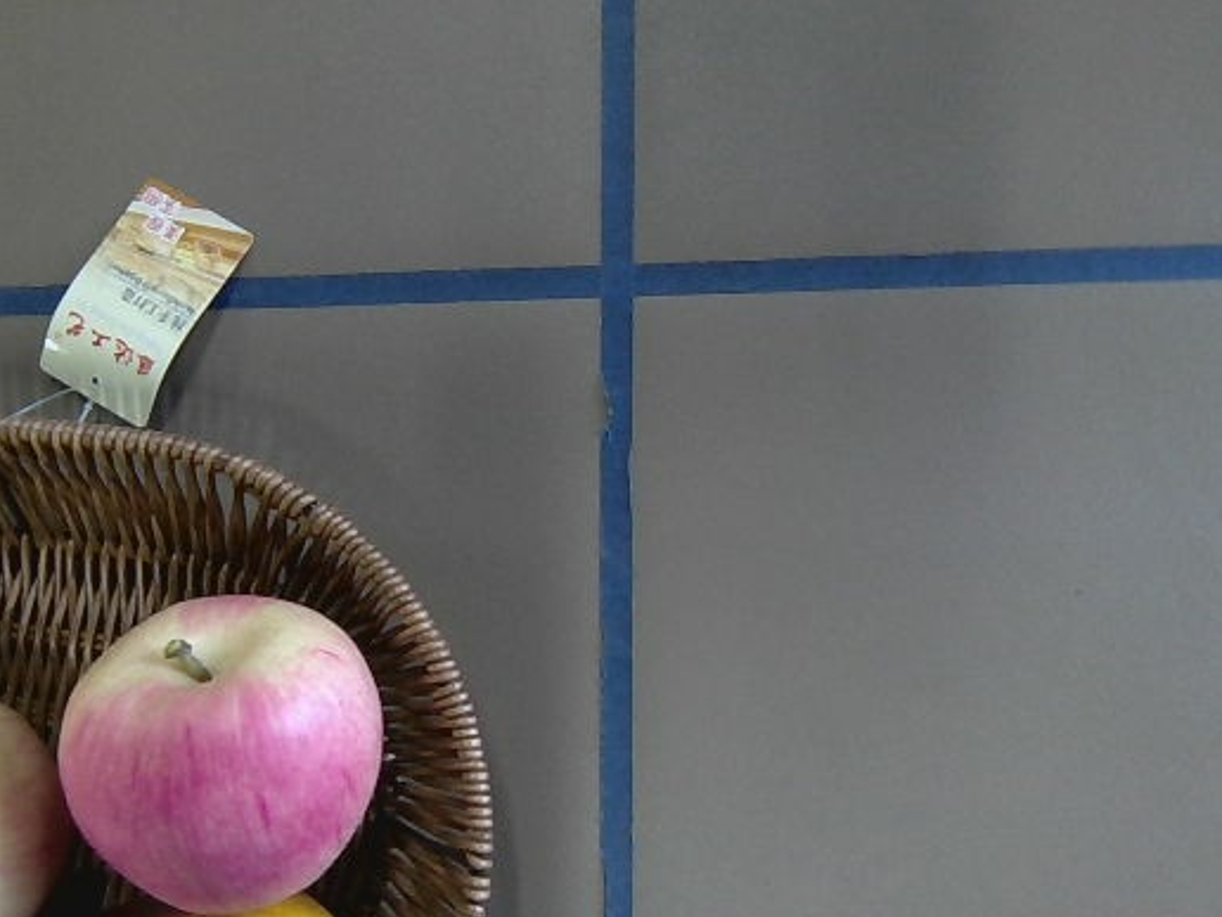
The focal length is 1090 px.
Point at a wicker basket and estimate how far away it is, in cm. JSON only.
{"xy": [76, 527], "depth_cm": 34.3}
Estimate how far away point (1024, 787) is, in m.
0.325
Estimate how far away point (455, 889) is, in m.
0.308
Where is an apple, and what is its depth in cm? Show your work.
Pixel: (223, 728)
Edge pixels: (111, 864), (344, 631)
Span in pixels = sqrt((344 - 111)**2 + (864 - 631)**2) = 330 px
Actual span ~ 8.1 cm
Depth = focal length * actual span / span in pixels = 1090 * 8.1 / 330 = 26.8 cm
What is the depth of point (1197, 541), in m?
0.319
